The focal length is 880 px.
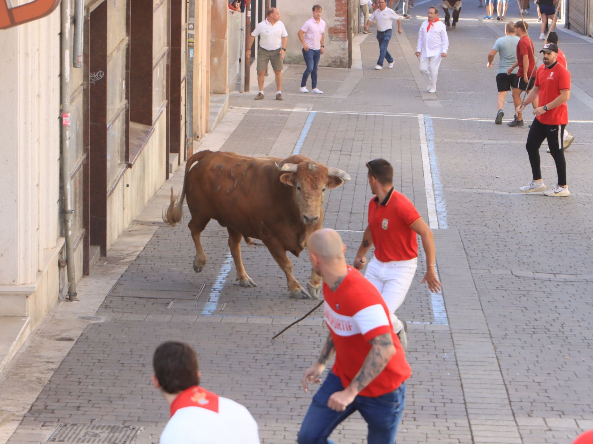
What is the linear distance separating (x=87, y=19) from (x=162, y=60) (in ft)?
14.9

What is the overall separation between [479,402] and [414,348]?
1.13 m

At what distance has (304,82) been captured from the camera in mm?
23113

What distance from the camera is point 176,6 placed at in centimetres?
1476

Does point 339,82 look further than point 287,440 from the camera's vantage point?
Yes

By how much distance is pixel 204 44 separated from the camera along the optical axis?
1756cm

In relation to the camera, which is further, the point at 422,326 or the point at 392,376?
the point at 422,326

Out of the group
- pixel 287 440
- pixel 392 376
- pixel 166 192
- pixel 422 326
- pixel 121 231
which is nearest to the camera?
pixel 392 376

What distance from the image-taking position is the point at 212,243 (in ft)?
36.0

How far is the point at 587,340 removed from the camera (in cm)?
783

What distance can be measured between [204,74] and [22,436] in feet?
41.1

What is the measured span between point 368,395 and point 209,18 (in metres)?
14.3

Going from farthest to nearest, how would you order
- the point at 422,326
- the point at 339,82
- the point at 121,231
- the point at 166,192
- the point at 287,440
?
1. the point at 339,82
2. the point at 166,192
3. the point at 121,231
4. the point at 422,326
5. the point at 287,440

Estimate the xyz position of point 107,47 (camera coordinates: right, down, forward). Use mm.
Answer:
(-2204, -2040, 10280)

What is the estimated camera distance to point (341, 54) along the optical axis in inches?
1102

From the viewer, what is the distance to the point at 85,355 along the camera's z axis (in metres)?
7.36

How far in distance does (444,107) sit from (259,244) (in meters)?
12.1

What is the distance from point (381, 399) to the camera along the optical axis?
4.63 m

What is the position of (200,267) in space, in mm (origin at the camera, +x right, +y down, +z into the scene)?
(-1039, 497, 9598)

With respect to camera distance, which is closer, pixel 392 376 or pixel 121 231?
pixel 392 376

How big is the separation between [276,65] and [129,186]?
1065 centimetres

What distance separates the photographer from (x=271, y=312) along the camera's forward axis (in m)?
8.58

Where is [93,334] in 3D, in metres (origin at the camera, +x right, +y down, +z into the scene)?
(-1.81, 1.00, 7.84)
